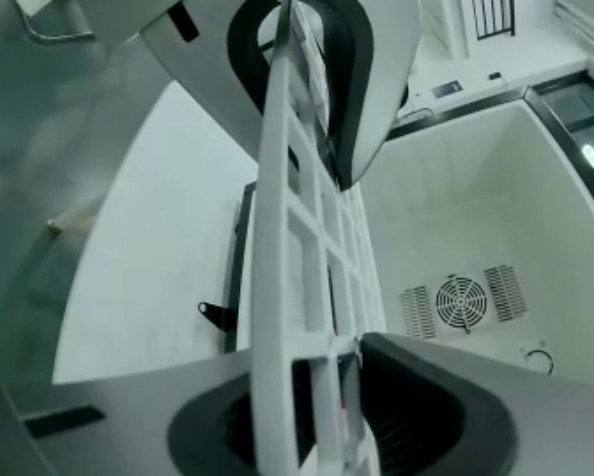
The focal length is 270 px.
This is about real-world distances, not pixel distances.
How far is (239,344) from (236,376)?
27.7 centimetres

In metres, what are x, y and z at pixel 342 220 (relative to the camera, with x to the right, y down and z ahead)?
(0.023, -0.009, 0.137)

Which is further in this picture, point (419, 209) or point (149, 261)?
point (419, 209)

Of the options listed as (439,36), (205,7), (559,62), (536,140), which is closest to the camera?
(205,7)

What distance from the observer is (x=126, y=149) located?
0.308 meters

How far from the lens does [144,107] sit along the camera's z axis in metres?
0.340

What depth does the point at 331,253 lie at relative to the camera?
114mm

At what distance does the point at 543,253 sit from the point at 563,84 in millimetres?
4864

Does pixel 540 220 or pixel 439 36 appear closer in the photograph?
pixel 540 220

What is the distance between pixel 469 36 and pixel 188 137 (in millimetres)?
5015

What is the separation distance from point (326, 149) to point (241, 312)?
0.280 metres

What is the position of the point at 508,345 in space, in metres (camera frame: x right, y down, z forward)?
(0.305, 0.172, 0.311)

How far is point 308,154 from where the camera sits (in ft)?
0.360

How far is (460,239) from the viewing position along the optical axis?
410mm

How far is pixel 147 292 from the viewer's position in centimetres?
28.5

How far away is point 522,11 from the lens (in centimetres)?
246.4

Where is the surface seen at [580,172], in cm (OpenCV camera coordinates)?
(28.0, -5.9, 16.9)

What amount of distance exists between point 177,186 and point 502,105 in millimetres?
445

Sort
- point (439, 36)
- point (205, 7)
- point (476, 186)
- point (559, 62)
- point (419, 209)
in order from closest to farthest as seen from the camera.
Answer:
point (205, 7) → point (476, 186) → point (419, 209) → point (559, 62) → point (439, 36)

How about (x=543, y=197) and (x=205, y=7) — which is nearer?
(x=205, y=7)

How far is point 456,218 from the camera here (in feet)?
1.389

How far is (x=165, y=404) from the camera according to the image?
55 mm

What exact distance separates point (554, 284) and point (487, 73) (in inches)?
178.82
